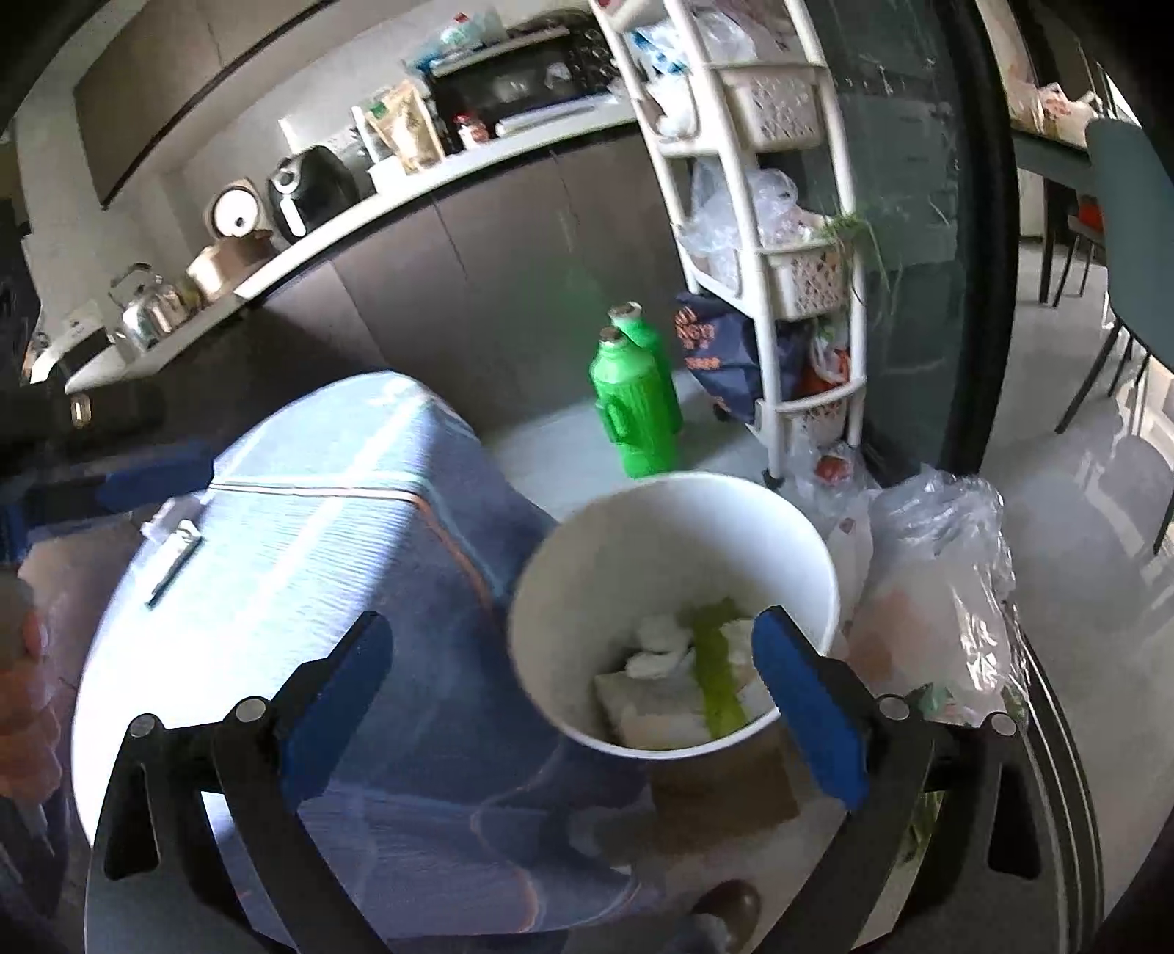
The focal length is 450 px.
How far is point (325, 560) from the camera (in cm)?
21.5
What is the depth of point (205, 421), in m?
0.76
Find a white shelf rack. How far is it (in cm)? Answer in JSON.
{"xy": [723, 137], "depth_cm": 43.6}
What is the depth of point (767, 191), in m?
0.58
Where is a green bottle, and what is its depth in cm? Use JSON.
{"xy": [625, 379], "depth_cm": 81.9}
